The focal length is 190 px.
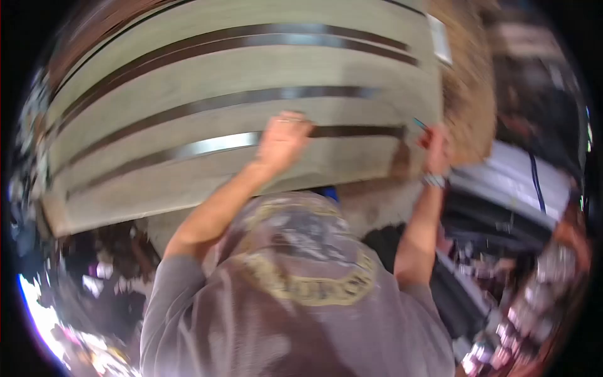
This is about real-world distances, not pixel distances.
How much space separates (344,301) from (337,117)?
1.262 ft

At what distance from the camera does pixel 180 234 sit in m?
0.288

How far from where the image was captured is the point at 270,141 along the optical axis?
37.6cm

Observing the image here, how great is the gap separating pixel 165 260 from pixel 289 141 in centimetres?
32.3

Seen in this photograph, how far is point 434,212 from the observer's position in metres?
0.346

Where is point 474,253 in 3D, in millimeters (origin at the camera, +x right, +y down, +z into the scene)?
(2367, 806, 1803)

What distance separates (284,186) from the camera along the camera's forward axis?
50.1cm

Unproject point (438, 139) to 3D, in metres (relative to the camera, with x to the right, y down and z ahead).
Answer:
(0.284, -0.118, 0.324)

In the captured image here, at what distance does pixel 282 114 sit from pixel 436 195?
1.229 feet

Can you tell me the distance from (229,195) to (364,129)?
355 mm

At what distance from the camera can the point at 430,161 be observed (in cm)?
34.7

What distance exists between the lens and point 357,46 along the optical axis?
15.11 inches

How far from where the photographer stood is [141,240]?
4.127 feet

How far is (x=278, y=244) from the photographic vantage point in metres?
0.222

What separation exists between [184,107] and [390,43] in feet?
1.945

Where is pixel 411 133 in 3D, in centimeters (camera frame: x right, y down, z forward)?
(31.2, -18.0, 47.7)

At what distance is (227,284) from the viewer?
0.191m
